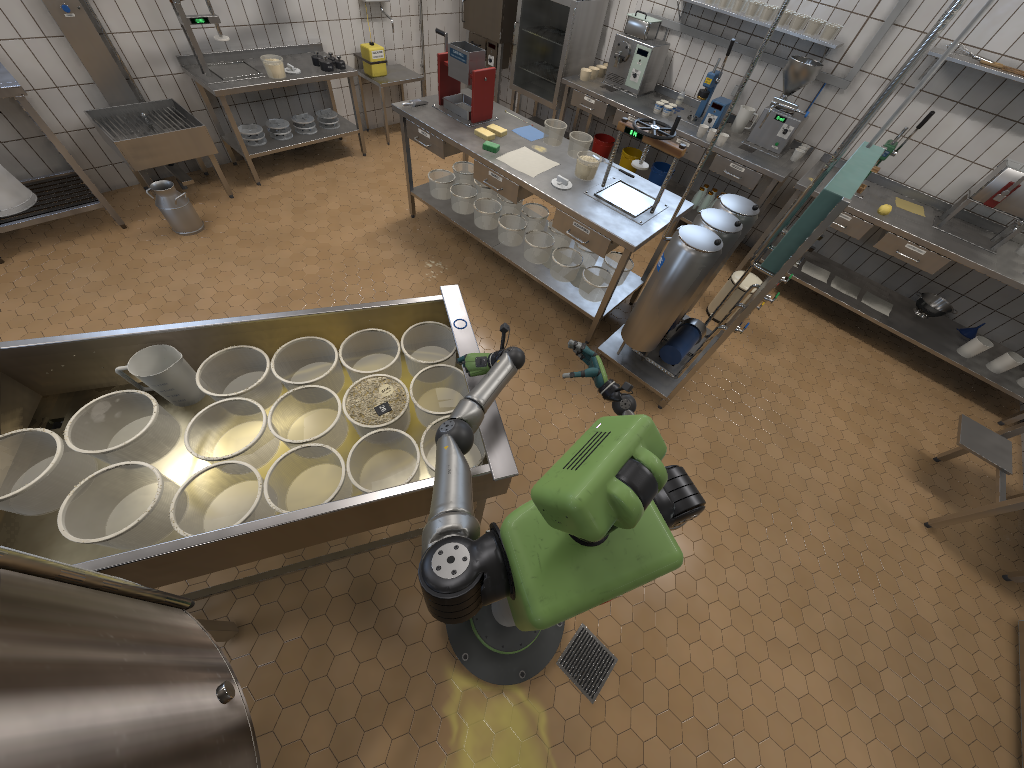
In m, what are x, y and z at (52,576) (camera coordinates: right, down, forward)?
(-0.637, 0.267, 0.501)

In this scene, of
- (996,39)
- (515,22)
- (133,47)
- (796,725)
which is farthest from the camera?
(515,22)

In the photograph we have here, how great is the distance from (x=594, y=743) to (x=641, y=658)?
367 mm

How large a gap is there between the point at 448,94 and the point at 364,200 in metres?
1.220

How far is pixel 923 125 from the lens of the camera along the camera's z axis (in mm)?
2382

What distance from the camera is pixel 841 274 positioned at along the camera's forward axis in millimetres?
3226

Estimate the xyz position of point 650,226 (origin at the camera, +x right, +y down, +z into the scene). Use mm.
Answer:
(798, -907, 2082)

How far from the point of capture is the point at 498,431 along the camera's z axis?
3.775 ft

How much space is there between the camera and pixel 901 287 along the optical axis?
3.174 metres

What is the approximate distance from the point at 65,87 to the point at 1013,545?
22.396 feet

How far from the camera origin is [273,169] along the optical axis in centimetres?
345.0

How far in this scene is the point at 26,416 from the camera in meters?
1.221

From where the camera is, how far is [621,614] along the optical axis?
66.88 inches

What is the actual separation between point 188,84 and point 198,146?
2.294 ft

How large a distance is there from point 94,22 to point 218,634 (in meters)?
3.926

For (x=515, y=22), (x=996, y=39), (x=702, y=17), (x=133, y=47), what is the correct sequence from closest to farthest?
(x=996, y=39), (x=133, y=47), (x=702, y=17), (x=515, y=22)

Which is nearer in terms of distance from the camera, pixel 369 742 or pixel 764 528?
pixel 369 742

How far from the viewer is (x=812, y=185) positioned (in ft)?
4.694

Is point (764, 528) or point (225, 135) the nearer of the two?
point (764, 528)

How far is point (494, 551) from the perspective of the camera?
0.586m

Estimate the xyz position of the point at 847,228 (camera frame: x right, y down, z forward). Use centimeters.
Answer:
(249.2, -115.5, 268.5)

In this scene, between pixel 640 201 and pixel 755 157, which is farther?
pixel 755 157

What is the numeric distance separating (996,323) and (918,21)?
2325 mm
